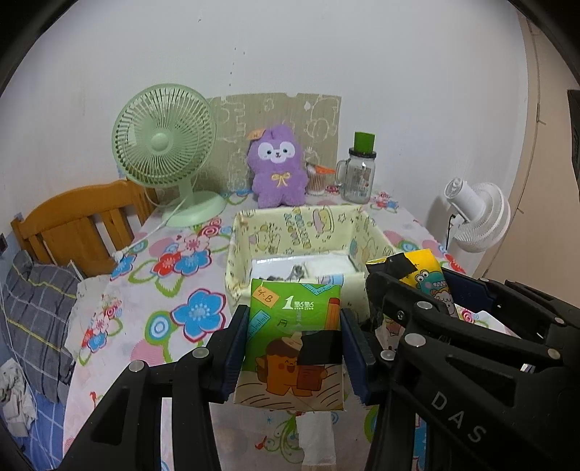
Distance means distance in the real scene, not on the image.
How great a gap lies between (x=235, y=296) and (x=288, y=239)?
0.552 ft

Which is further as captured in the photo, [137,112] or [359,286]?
[137,112]

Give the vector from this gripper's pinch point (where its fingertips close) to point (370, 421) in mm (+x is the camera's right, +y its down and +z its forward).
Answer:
(83, 143, 46)

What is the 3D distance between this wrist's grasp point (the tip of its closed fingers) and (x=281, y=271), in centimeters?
21.8

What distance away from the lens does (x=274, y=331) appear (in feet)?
0.34

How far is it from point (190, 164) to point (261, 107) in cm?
27.1

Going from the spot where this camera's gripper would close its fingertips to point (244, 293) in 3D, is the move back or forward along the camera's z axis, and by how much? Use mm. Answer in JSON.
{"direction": "forward", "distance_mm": 67}

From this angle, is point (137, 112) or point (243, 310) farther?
point (137, 112)

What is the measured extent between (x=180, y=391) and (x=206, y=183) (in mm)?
642

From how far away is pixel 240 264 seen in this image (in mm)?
261

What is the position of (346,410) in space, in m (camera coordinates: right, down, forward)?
(0.058, 0.168, 0.190)

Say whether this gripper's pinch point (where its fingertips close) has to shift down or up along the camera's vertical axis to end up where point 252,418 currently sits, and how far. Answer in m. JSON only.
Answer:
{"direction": "down", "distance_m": 0.137}

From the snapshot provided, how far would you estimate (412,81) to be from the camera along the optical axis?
47.1 cm

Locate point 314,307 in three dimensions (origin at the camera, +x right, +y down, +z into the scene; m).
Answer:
(0.011, 0.028, 0.113)

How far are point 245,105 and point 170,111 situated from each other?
0.26 metres

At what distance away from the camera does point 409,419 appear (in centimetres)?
4.2

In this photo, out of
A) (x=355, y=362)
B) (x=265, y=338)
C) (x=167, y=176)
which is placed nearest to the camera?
(x=355, y=362)

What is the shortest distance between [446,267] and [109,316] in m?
0.62

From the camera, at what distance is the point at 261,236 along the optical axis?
33.9 centimetres

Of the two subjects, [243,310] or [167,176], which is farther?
[167,176]

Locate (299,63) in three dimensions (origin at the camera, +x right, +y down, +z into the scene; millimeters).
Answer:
(19, -503, 429)

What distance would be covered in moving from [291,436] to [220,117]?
0.67 metres

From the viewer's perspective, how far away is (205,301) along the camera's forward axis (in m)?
0.31

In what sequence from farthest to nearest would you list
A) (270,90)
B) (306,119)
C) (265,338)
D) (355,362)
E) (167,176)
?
(306,119) → (270,90) → (167,176) → (265,338) → (355,362)

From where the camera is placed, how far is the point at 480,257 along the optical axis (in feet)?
3.32

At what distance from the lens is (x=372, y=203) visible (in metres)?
0.57

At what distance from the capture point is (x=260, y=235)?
1.109ft
